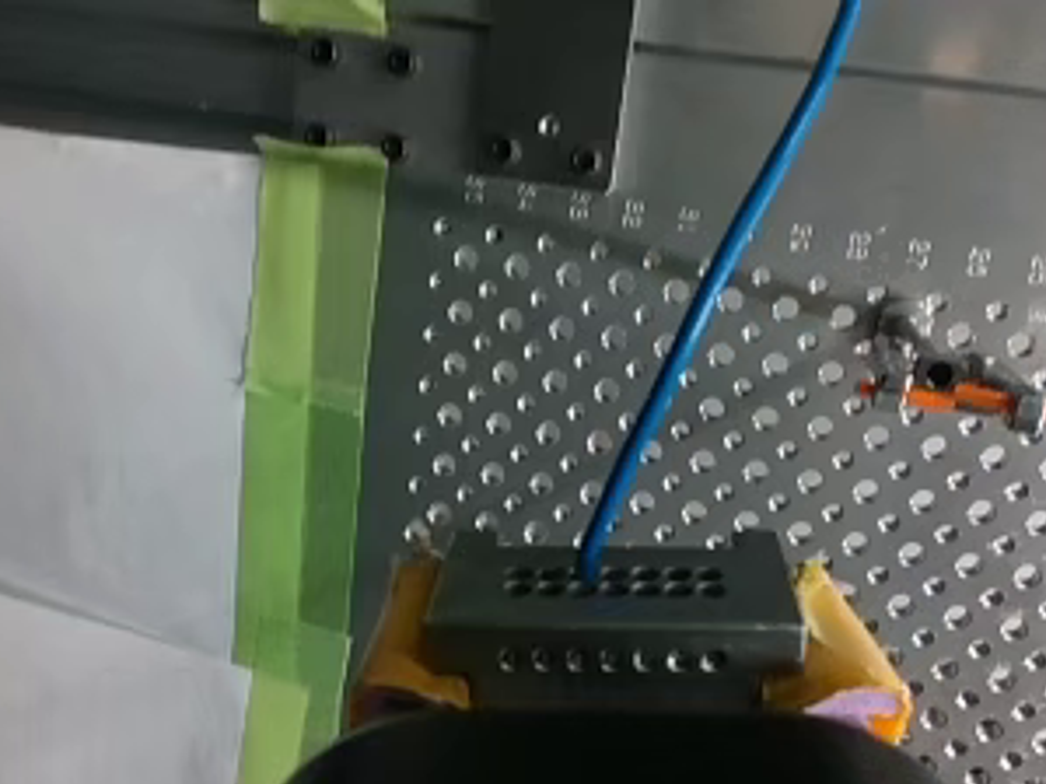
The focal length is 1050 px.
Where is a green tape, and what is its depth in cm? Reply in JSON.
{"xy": [320, 183], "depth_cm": 39.8}
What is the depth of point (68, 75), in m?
0.418
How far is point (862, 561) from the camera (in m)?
0.388
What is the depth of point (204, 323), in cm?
42.1
